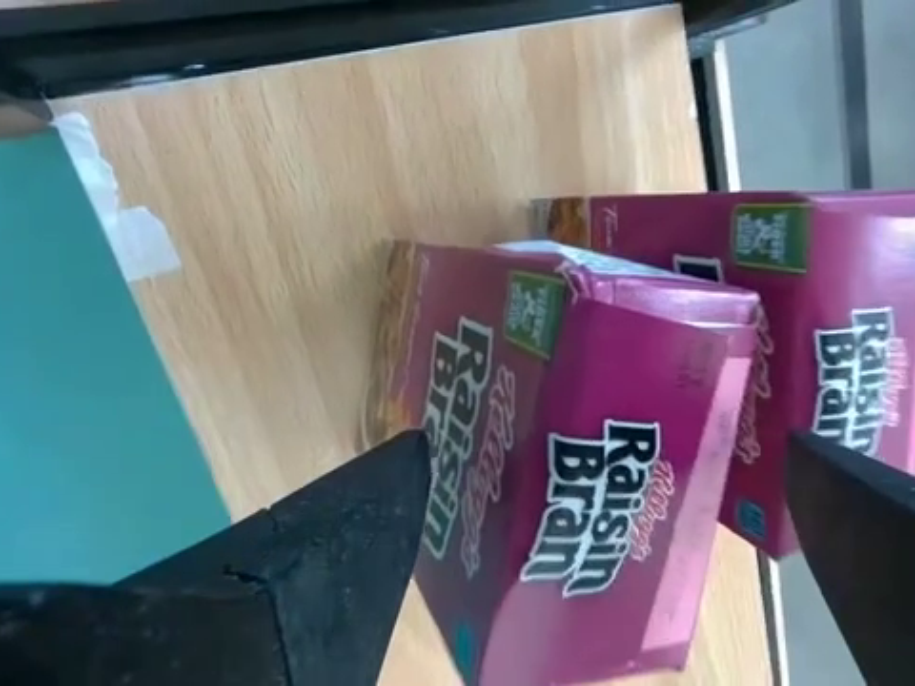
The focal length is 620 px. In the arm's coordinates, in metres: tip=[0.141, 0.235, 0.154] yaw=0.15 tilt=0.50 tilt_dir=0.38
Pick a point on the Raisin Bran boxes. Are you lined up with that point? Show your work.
Raisin Bran boxes: at (652, 448)
Going straight down, the gripper lands at: (609, 456)
Gap right in the picture ≈ 0.001 m
Gap up in the picture ≈ 0.006 m
Picture right, in the arm's axes = (cos(yaw), sin(yaw)) = (cos(0.15), sin(0.15)) = (0.989, 0.149)
Picture up, in the arm's axes = (-sin(yaw), cos(yaw)) = (-0.149, 0.989)
Move = gap right × picture right + gap up × picture up = 0.001 × (0.989, 0.149) + 0.006 × (-0.149, 0.989) = (0.000, 0.006) m
Goal = tip + move = (0.141, 0.235) + (0.000, 0.006) = (0.141, 0.241) m
Length of the move = √(0.000² + 0.006²) = 0.006 m
Lined up (within 0.02 m)? 0.006 < 0.02, so yes
